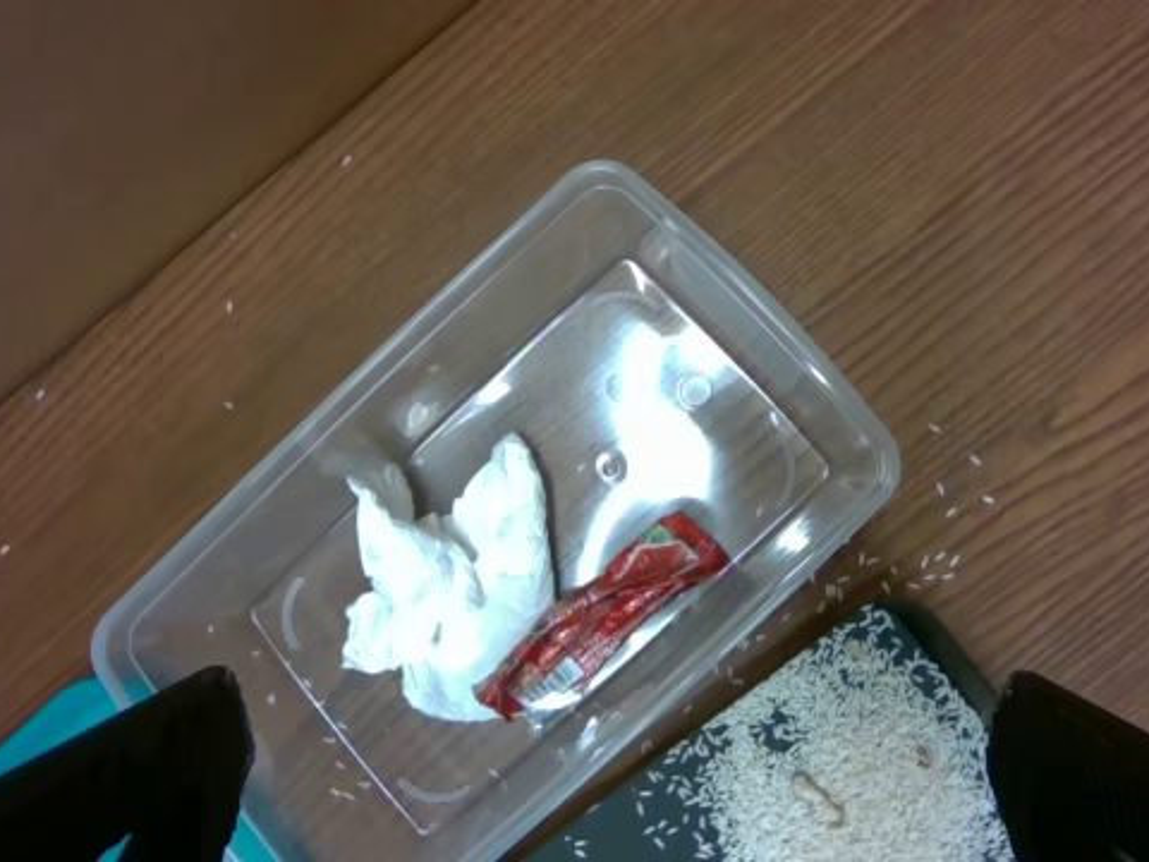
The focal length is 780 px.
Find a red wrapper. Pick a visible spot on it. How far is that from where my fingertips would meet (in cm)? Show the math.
Where the fingertips would meet: pixel (614, 712), depth ≈ 9.5 cm
Red wrapper: pixel (673, 559), depth ≈ 38.7 cm
Forward = object depth - fingertip depth = 38.7 - 9.5 = 29.2 cm
Right of the fingertips ≈ 2.9 cm
Down from the fingertips ≈ 3.1 cm
Distance = √(forward² + right² + down²) = √(29.2² + 2.9² + 3.1²) = 29.5 cm
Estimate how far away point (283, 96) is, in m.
0.410
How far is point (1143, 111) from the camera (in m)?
0.407
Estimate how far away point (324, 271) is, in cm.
44.8
